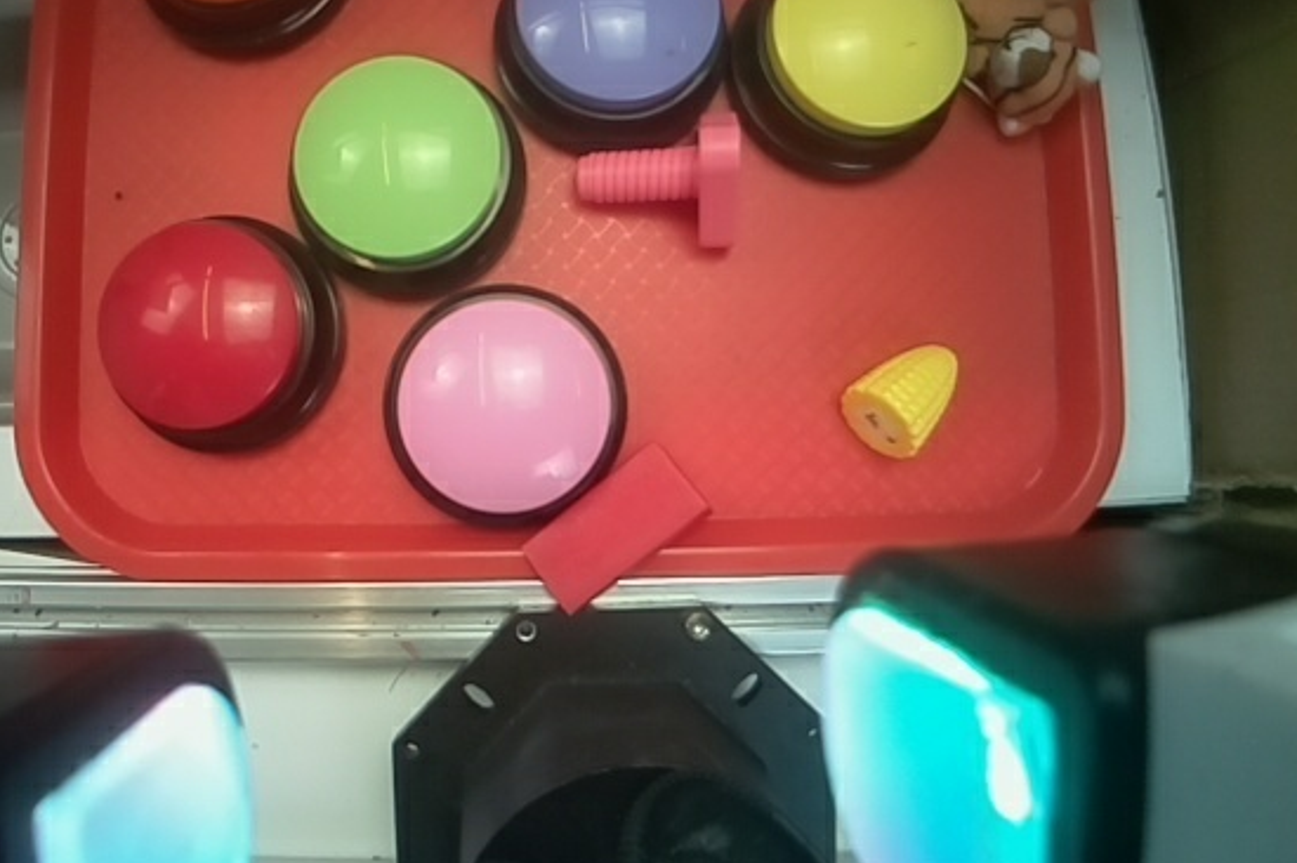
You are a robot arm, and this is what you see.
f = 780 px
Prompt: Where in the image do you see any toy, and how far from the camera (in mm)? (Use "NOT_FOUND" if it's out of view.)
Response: (904, 404), 266 mm

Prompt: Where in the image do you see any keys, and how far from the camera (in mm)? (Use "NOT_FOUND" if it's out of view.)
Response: NOT_FOUND

